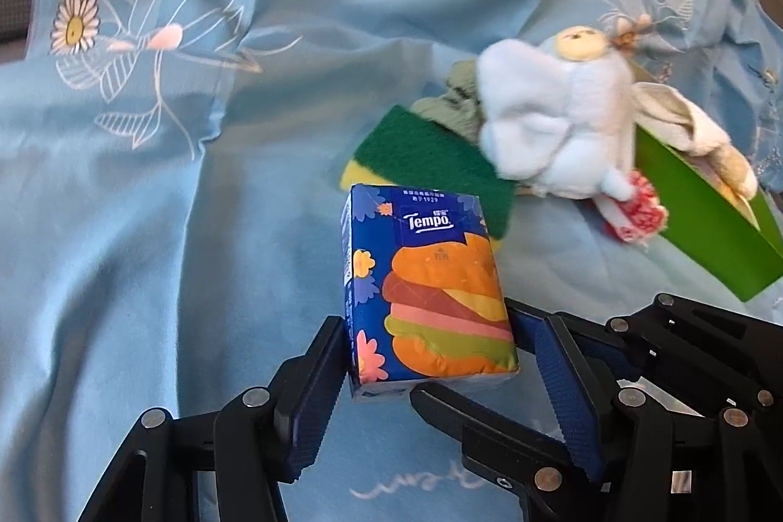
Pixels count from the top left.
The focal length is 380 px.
3 inches of clearance, enough for the tissue pack at 431,291?
Answer:
Yes
If I'm looking through this camera, how far away is the sponge at 431,156? Tell me briefly.
Answer:
Looks like 8.1 inches.
Which sits in front relative to the camera, the green box at 725,230 or the tissue pack at 431,291? Answer in a sentence.
Answer:
The tissue pack is closest.
distance from the blue bedsheet at 173,236 to the sponge at 431,156? Tell me briefly.
Answer:
About 5.6 inches, straight-line.
